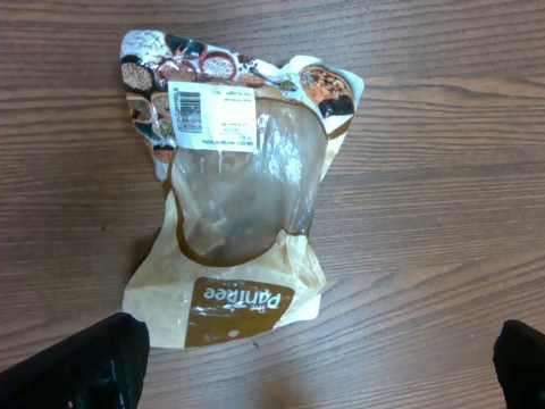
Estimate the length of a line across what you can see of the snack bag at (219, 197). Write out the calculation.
Actual size ≈ 20.8 cm
Edge pixels: (195, 346), (244, 54)
Apparent size = √((244 − 195)² + (346 − 54)²) = 296 px
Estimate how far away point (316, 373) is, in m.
0.342
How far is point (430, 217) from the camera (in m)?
0.326
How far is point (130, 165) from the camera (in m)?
0.261
